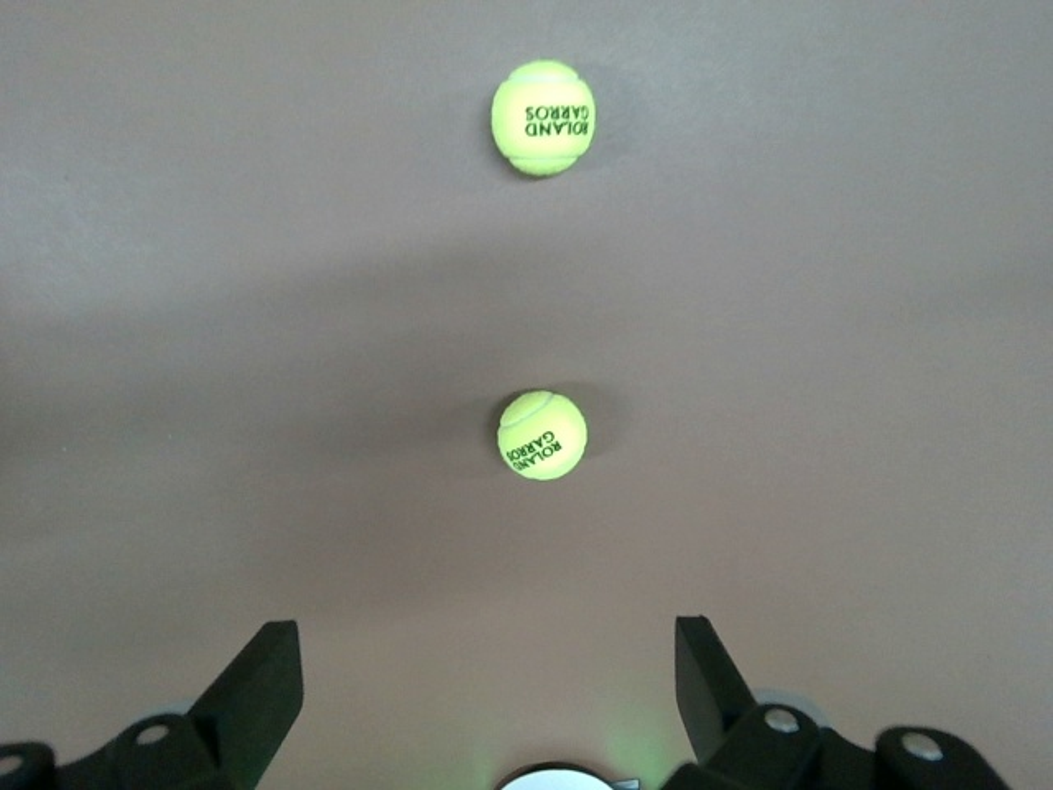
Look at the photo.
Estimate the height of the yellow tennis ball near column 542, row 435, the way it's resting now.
6.1cm
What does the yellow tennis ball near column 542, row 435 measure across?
6.5cm
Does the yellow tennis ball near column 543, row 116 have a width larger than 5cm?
yes
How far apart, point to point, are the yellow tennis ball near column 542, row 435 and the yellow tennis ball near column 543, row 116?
21.2cm
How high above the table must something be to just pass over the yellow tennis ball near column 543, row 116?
6.2cm
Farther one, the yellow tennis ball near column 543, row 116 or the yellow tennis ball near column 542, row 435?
the yellow tennis ball near column 542, row 435
